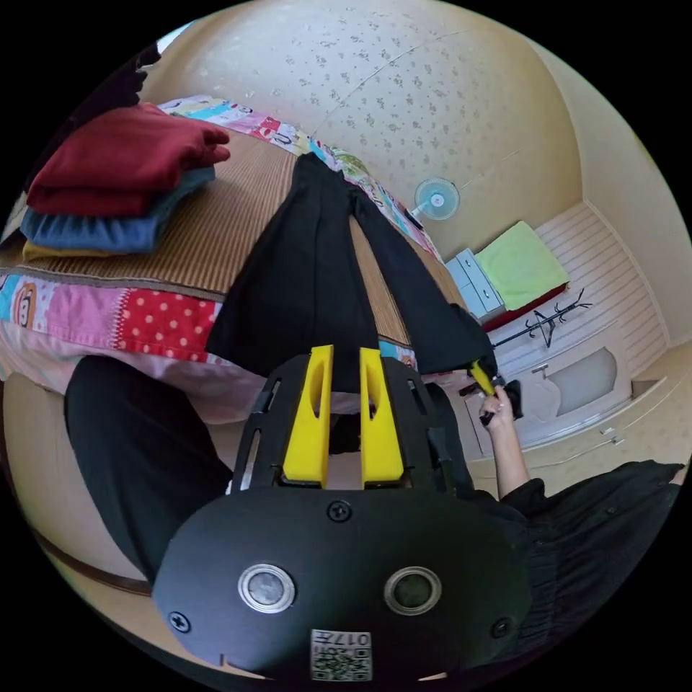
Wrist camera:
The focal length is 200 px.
Which sits closer to the camera, the black pants at x=317, y=281 or pixel x=448, y=259, in this frame? Answer: Should be the black pants at x=317, y=281.
Depth of pixel x=337, y=205 from the viewer in m? Answer: Looks like 0.521 meters.
Depth of the bed at x=209, y=238 from the viewer in m? Answer: The bed at x=209, y=238 sits about 0.234 meters away.
Which of pixel x=326, y=201 and pixel x=467, y=287 is at the greater distance from the camera? Answer: I think pixel x=467, y=287.
